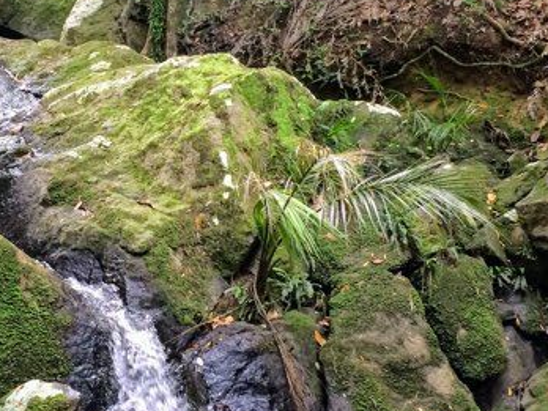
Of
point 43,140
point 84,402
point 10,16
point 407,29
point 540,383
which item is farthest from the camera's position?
point 10,16

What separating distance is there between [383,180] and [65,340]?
3202 millimetres

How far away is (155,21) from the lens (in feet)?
37.5

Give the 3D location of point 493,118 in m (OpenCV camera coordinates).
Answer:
(2.43, -0.97, 9.66)

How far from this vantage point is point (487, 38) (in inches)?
396

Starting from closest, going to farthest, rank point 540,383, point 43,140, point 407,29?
point 540,383 → point 43,140 → point 407,29

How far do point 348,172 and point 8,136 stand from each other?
3491 millimetres

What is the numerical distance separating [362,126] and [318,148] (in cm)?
116

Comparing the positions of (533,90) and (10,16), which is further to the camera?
(10,16)

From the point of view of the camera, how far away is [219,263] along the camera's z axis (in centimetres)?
713

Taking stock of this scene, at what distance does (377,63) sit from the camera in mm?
10618

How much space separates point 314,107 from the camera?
9.05 m

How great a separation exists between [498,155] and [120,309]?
184 inches

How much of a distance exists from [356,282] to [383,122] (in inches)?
105

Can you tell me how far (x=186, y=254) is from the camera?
277 inches

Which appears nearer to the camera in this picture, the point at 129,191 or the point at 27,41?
the point at 129,191

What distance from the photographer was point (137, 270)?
6.82 meters

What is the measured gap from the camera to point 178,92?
8246mm

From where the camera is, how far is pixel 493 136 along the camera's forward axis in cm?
953

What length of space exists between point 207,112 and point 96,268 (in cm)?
191

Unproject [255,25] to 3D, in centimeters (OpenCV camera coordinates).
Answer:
(-26, -246, 1151)

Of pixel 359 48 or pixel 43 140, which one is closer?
pixel 43 140

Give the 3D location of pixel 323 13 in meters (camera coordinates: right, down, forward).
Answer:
(0.64, -2.52, 11.12)
